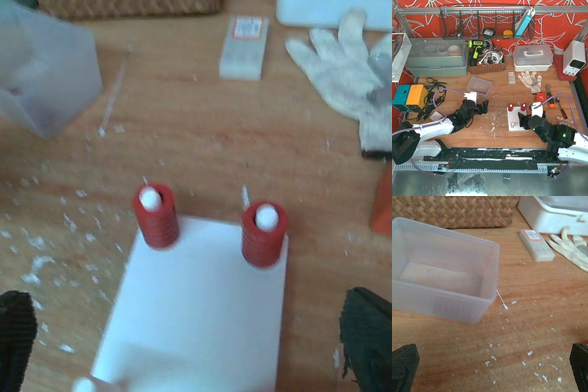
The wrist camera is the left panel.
- fingers closest to the bare peg at pixel [89, 390] or the white plate at pixel [201, 304]: The bare peg
- the glove at pixel [373, 81] distance (gripper tips): 38 cm
